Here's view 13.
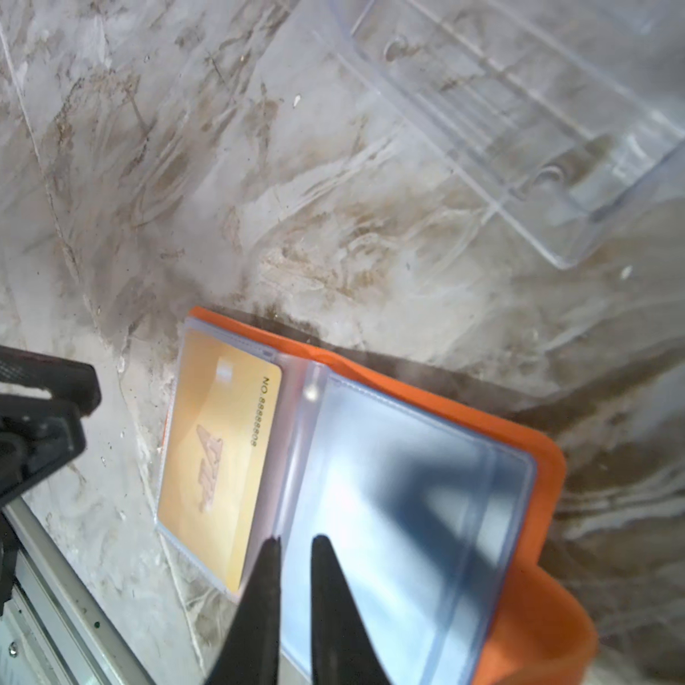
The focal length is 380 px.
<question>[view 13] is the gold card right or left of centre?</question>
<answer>Left</answer>
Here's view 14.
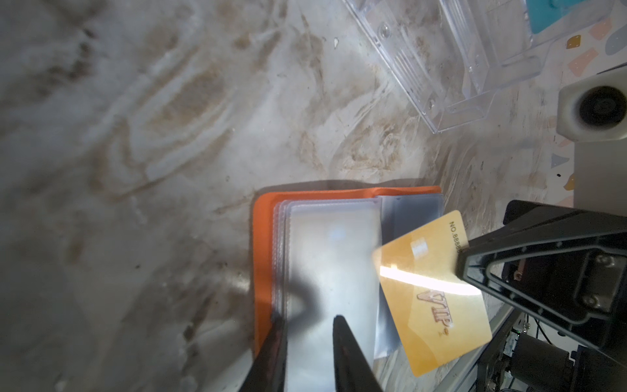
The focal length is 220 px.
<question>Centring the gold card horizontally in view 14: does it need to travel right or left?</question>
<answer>Left</answer>
